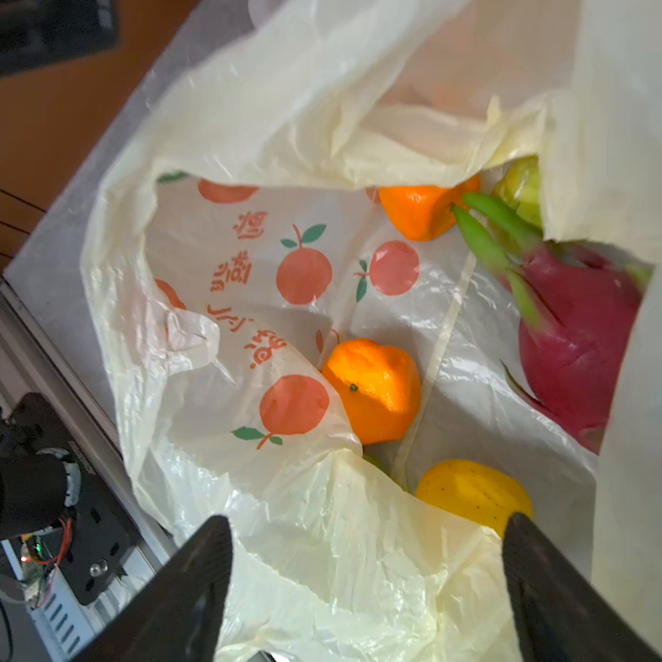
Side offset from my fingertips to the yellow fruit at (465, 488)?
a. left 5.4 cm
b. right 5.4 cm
b
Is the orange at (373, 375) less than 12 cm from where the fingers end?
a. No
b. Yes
a
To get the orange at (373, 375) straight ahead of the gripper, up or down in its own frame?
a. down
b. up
a
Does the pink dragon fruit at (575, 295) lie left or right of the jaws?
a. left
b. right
b
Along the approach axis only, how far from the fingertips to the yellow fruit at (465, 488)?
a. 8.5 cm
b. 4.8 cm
a
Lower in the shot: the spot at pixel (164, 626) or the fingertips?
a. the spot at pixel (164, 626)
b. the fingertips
a
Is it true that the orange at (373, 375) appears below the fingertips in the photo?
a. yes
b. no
b
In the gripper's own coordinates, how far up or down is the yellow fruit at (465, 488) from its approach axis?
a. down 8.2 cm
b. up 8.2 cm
a
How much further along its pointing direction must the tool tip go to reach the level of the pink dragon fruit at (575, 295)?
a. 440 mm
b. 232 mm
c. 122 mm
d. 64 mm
c
